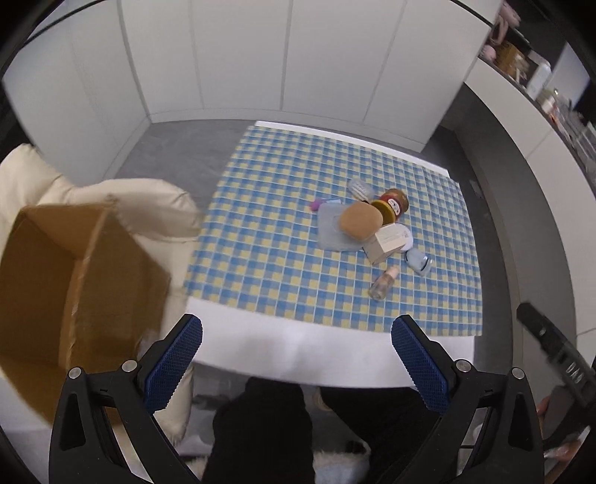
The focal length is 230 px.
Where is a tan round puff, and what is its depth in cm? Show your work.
Pixel: (360, 221)
Edges: (346, 234), (374, 207)
Size in pixels = sqrt((374 - 346)^2 + (234 - 207)^2) = 39 px
Real size: about 6.4 cm
Depth = focal length * real size / size in pixels = 230 * 6.4 / 39 = 37.7 cm
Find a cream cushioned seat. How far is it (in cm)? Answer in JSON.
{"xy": [123, 201], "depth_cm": 32.1}
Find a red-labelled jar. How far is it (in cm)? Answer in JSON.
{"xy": [394, 203], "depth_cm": 39.2}
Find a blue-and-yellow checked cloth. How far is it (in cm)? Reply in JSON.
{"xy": [283, 238], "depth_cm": 39.6}
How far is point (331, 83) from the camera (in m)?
0.976
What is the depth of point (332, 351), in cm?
33.0
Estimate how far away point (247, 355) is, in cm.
31.1
